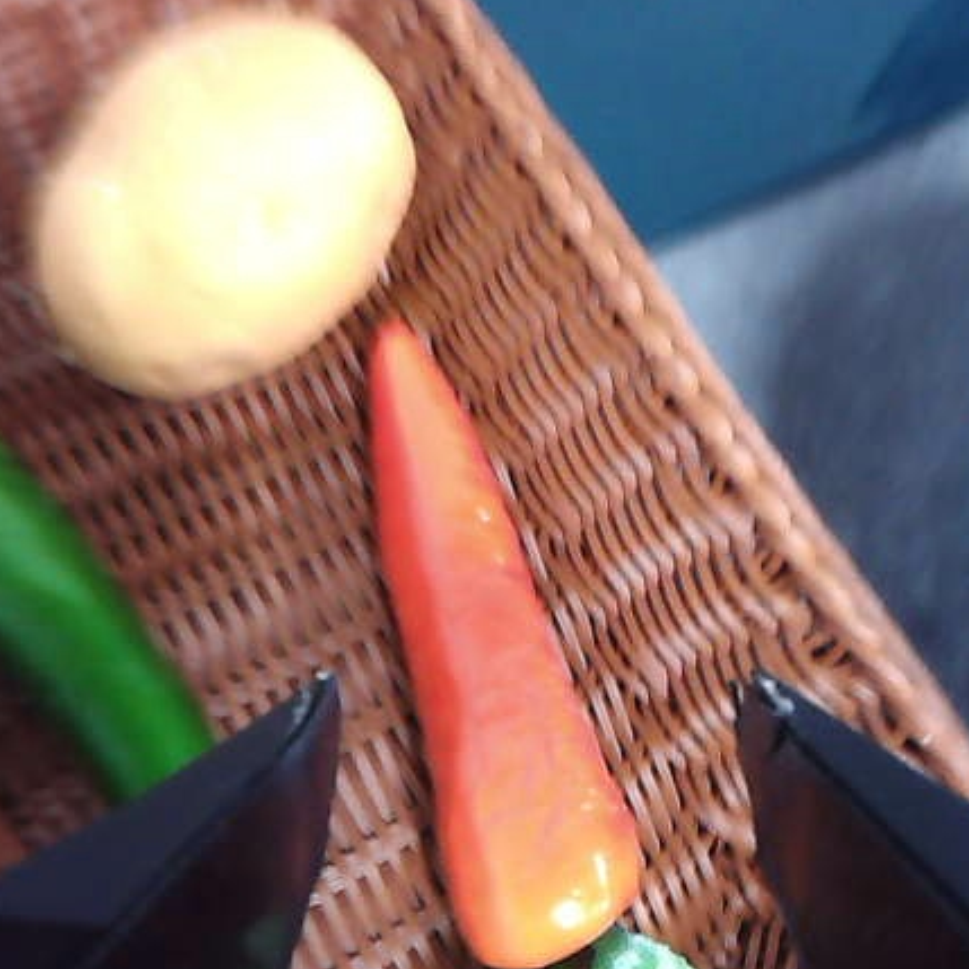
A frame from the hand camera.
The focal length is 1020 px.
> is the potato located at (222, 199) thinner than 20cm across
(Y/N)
Y
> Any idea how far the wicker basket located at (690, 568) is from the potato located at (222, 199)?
12.5cm
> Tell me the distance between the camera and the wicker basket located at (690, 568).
23.0cm
